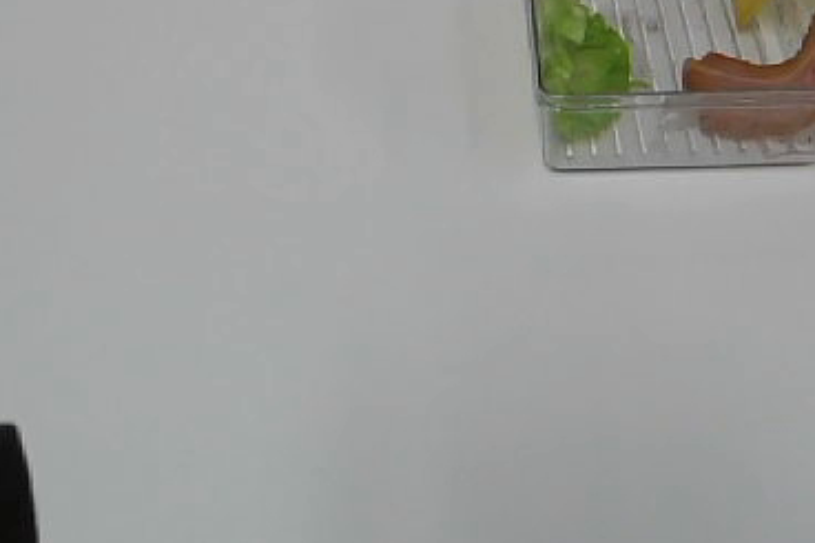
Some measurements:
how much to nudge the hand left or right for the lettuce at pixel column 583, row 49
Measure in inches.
Right 2.7 inches
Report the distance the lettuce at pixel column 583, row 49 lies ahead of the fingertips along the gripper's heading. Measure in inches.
Approximately 14.5 inches
